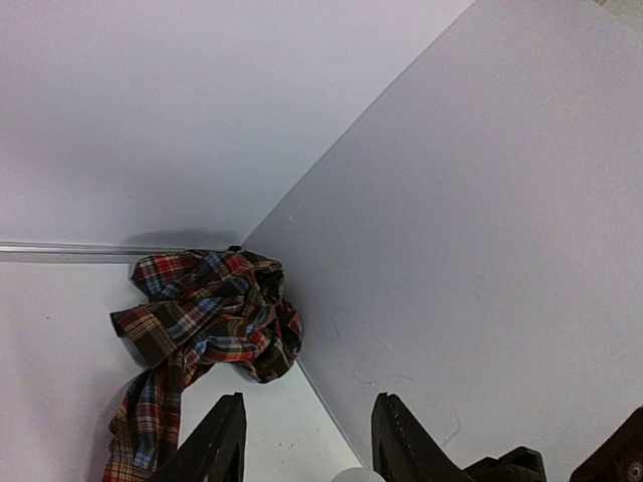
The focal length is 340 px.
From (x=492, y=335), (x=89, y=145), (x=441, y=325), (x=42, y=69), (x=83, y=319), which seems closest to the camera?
(x=42, y=69)

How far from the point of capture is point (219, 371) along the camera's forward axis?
0.55m

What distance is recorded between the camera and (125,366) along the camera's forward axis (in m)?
0.43

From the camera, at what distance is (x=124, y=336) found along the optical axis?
1.529 ft

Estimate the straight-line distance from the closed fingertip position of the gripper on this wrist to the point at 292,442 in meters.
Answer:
0.56

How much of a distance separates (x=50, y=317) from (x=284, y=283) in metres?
0.50

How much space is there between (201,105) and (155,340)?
1.156ft

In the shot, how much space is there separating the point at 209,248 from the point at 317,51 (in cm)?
50.6

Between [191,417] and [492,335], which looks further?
[492,335]

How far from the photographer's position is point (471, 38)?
21.30 inches

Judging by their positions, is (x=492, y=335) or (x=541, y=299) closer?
(x=541, y=299)

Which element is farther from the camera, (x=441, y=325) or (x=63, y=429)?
(x=441, y=325)

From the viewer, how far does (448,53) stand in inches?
22.42

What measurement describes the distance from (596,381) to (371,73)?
2.252 feet

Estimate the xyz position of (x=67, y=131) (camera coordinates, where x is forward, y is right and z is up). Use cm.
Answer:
(36.1, -32.7, 13.9)

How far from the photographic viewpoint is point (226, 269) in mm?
609

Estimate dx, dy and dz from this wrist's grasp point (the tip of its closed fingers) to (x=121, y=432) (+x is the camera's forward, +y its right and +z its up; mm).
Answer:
(231, -235, -189)

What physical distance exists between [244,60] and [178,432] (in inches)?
20.88

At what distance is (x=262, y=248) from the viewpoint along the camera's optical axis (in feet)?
2.67

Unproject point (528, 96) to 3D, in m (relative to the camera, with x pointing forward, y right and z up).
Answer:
(0.484, 0.378, 0.242)

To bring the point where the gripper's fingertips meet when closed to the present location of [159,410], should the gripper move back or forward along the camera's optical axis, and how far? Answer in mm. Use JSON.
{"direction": "forward", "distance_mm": 301}

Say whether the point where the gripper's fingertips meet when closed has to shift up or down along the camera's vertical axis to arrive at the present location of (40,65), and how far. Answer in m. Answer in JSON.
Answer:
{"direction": "up", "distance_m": 0.246}

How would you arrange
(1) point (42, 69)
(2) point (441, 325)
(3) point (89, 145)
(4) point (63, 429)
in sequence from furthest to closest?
1. (2) point (441, 325)
2. (3) point (89, 145)
3. (4) point (63, 429)
4. (1) point (42, 69)

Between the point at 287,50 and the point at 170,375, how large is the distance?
50.9 centimetres

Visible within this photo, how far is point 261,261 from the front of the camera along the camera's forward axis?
0.68m

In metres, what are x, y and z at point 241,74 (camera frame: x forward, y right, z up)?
(0.460, -0.106, 0.236)

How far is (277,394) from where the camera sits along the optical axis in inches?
23.71
